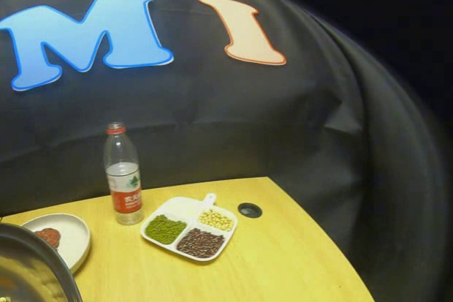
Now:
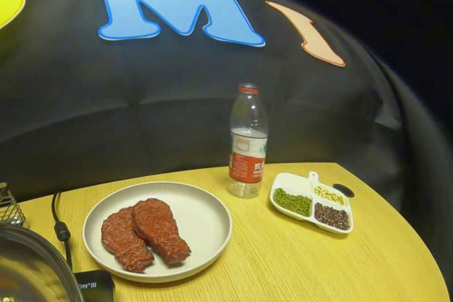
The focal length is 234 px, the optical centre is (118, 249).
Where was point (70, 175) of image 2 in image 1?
[9, 203]
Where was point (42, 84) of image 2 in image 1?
out of view
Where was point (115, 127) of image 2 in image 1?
[32, 167]
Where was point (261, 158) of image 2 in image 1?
[132, 191]
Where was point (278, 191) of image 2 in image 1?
[157, 218]
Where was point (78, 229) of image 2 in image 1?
hidden
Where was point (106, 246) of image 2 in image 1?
hidden
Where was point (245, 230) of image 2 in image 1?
[106, 255]
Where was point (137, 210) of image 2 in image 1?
hidden
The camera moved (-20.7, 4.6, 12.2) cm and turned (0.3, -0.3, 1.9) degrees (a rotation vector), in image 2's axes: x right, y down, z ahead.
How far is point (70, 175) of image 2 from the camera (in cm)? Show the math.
Same point in image 1: (9, 203)
Lens distortion: too large to triangulate
Estimated depth ~ 46.6 cm
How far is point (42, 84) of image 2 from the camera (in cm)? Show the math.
Same point in image 1: out of view, so can't triangulate
Estimated depth ~ 30.9 cm
